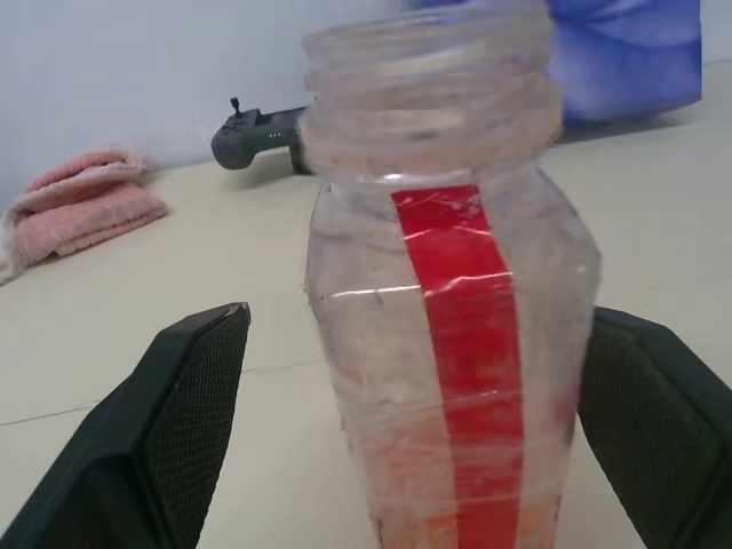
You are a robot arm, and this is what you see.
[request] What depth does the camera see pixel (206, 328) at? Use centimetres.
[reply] 7.9 centimetres.
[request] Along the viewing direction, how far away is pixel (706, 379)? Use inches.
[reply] Close to 2.5 inches.
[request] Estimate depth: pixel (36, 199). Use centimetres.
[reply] I'd say 42.7 centimetres.
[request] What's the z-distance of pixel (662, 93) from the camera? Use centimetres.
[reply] Its depth is about 38.8 centimetres.
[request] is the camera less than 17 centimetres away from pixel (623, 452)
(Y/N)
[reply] Y
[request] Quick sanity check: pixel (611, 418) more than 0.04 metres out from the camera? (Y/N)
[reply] Y
